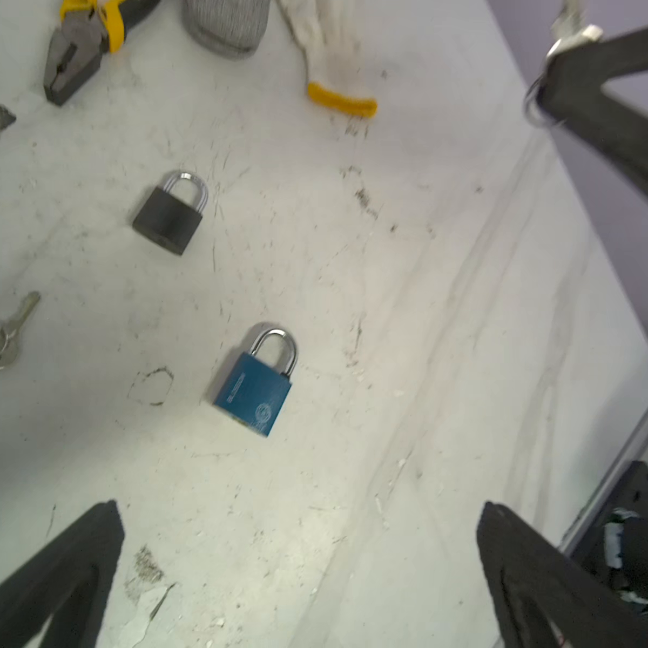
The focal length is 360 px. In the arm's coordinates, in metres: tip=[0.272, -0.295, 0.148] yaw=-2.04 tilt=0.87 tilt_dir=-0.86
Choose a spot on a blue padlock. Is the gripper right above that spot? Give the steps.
Blue padlock: at (254, 386)
Going straight down, the gripper lands at: (206, 485)
Error right in the image ≈ 0.021 m
Error up in the image ≈ 0.051 m
Image right, in the arm's axes = (cos(yaw), sin(yaw)) = (cos(-2.04), sin(-2.04)) = (-0.452, -0.892)
Image up, in the arm's axes = (-sin(yaw), cos(yaw)) = (0.892, -0.452)
Move = error right × image right + error up × image up = 0.021 × (-0.452, -0.892) + 0.051 × (0.892, -0.452) = (0.036, -0.042) m
New position = tip + move = (0.272, -0.295) + (0.036, -0.042) = (0.308, -0.337) m
Length of the move = √(0.036² + (-0.042)²) = 0.055 m
Lined up (within 0.02 m)? 0.055 ≥ 0.02, so no
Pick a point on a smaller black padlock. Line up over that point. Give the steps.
Smaller black padlock: at (168, 216)
Going straight down, the gripper lands at: (206, 485)
Error right in the image ≈ -0.037 m
Error up in the image ≈ 0.143 m
Image right, in the arm's axes = (cos(yaw), sin(yaw)) = (cos(-2.04), sin(-2.04)) = (-0.452, -0.892)
Image up, in the arm's axes = (-sin(yaw), cos(yaw)) = (0.892, -0.452)
Move = error right × image right + error up × image up = -0.037 × (-0.452, -0.892) + 0.143 × (0.892, -0.452) = (0.144, -0.032) m
New position = tip + move = (0.272, -0.295) + (0.144, -0.032) = (0.416, -0.327) m
Length of the move = √(0.144² + (-0.032)²) = 0.148 m
Lined up to begin with (within 0.02 m)? 0.148 ≥ 0.02, so no
